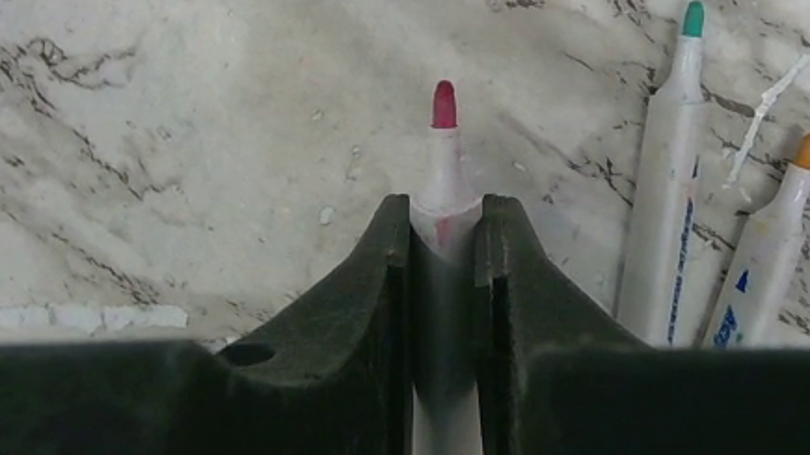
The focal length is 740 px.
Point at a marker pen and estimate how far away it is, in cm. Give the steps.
Location: (755, 284)
Endpoints: (744, 234), (799, 255)
Size in the image = √((799 − 744)² + (255 − 234)²) = 59 px
True size ≈ 1.2 cm
Distance = focal length × true size ÷ size in the image = 740 × 1.2 ÷ 59 = 15.1 cm
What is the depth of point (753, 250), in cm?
15.4
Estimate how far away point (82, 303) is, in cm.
18.2
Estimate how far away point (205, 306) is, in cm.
17.8
